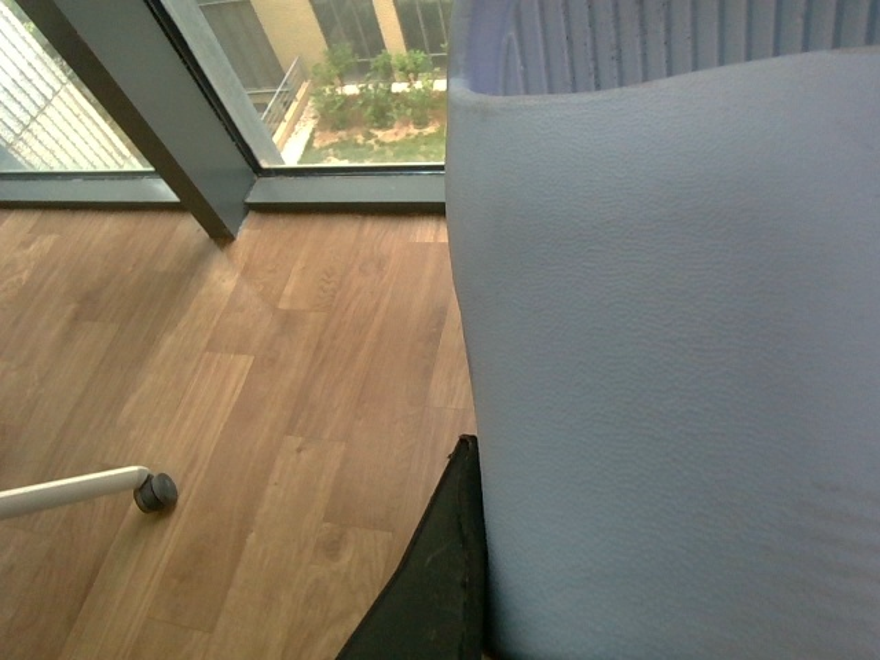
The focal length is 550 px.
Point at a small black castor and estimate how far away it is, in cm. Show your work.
Location: (157, 494)
Endpoints: (149, 476), (160, 509)
Size in pixels = sqrt((160 - 149)^2 + (509 - 476)^2) = 35 px
Physical size: about 4.8 cm
Distance from the camera = focal length * physical size / size in pixels = 550 * 4.8 / 35 = 75.4 cm
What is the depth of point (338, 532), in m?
0.692
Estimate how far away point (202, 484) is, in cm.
77.6
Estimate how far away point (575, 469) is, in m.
0.068
